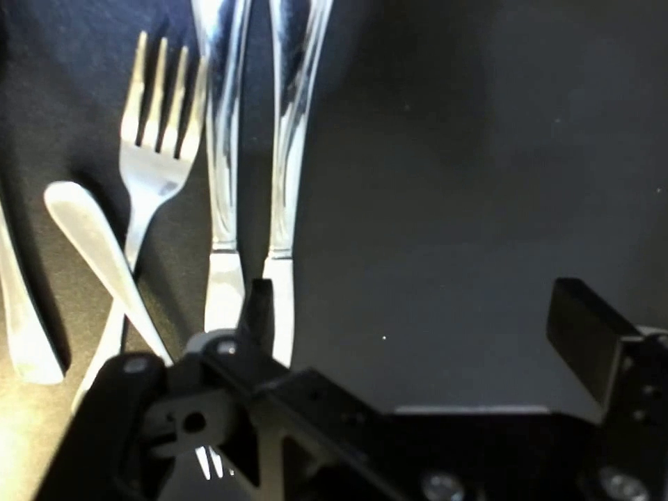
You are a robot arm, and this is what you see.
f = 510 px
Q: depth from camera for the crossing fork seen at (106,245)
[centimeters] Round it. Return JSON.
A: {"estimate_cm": 19}
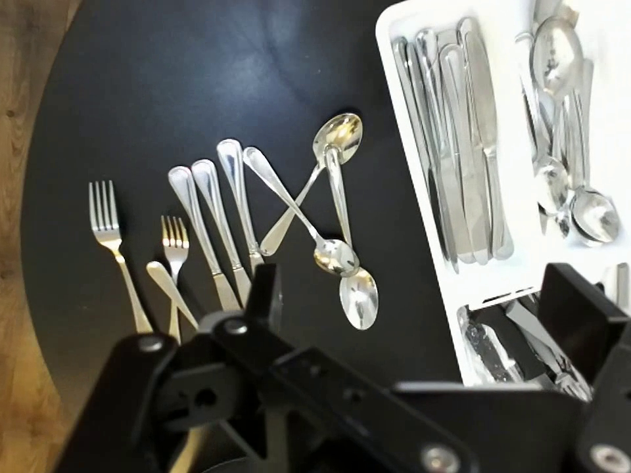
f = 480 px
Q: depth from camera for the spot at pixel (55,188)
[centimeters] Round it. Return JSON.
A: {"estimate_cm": 48}
